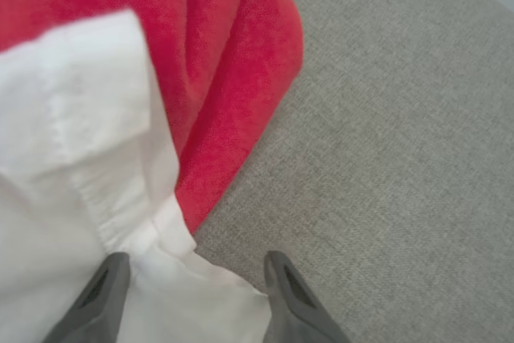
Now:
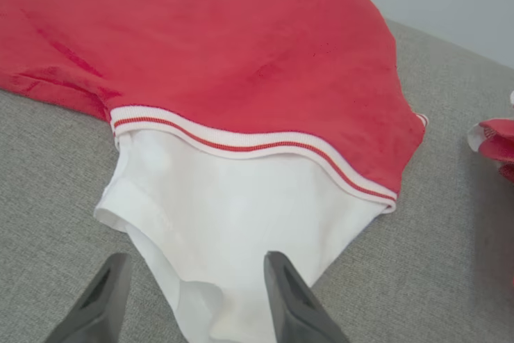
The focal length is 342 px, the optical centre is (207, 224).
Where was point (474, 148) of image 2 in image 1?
out of view
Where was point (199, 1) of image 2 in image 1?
out of view
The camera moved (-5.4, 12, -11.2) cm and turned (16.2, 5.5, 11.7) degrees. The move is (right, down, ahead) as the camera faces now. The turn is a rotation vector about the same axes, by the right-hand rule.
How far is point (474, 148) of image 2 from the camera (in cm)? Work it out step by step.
Same point in image 1: out of view, so can't triangulate
Estimated depth ≈ 20.7 cm
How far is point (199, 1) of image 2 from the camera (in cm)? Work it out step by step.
Same point in image 1: out of view, so can't triangulate
Estimated depth ≈ 26.6 cm
